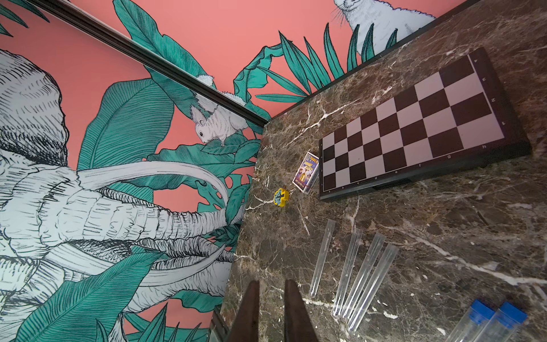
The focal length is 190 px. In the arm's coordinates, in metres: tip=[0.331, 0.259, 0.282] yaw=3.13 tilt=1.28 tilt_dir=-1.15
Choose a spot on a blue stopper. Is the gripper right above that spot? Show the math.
Blue stopper: pixel (481, 314)
Going straight down, the gripper lands at: (460, 303)
Error right in the picture ≈ 0.017 m
Error up in the picture ≈ -0.010 m
Picture right, in the arm's axes = (cos(yaw), sin(yaw)) = (cos(3.13), sin(3.13)) = (-1.000, 0.012)
Picture up, in the arm's axes = (-sin(yaw), cos(yaw)) = (-0.012, -1.000)
Move = error right × picture right + error up × picture up = 0.017 × (-1.000, 0.012) + (-0.010) × (-0.012, -1.000) = (-0.017, 0.010) m
Target = tip + move = (0.331, 0.259) + (-0.017, 0.010) = (0.314, 0.269) m
Distance to move = √((-0.017)² + 0.010²) = 0.01972 m
Lined up (within 0.02 m)? 0.01972 < 0.02, so yes
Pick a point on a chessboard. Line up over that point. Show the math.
Chessboard: pixel (447, 127)
Going straight down, the gripper lands at: (460, 303)
Error right in the picture ≈ 0.076 m (measured in the arm's xy plane; from this camera angle, the point appears left of the landing spot)
Error up in the picture ≈ 0.186 m
Picture right, in the arm's axes = (cos(yaw), sin(yaw)) = (cos(3.13), sin(3.13)) = (-1.000, 0.012)
Picture up, in the arm's axes = (-sin(yaw), cos(yaw)) = (-0.012, -1.000)
Move = error right × picture right + error up × picture up = 0.076 × (-1.000, 0.012) + 0.186 × (-0.012, -1.000) = (-0.078, -0.185) m
Target = tip + move = (0.331, 0.259) + (-0.078, -0.185) = (0.253, 0.074) m
Distance to move = √((-0.078)² + (-0.185)²) = 0.201 m
Lined up to begin with (within 0.02 m)? 0.201 ≥ 0.02, so no
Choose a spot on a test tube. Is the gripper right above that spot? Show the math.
Test tube: pixel (331, 223)
Going straight down, the gripper lands at: (460, 303)
Error right in the picture ≈ -0.153 m
Error up in the picture ≈ 0.133 m
Picture right, in the arm's axes = (cos(yaw), sin(yaw)) = (cos(3.13), sin(3.13)) = (-1.000, 0.012)
Picture up, in the arm's axes = (-sin(yaw), cos(yaw)) = (-0.012, -1.000)
Move = error right × picture right + error up × picture up = -0.153 × (-1.000, 0.012) + 0.133 × (-0.012, -1.000) = (0.151, -0.135) m
Target = tip + move = (0.331, 0.259) + (0.151, -0.135) = (0.482, 0.124) m
Distance to move = √(0.151² + (-0.135)²) = 0.203 m
Lined up (within 0.02 m)? 0.203 ≥ 0.02, so no
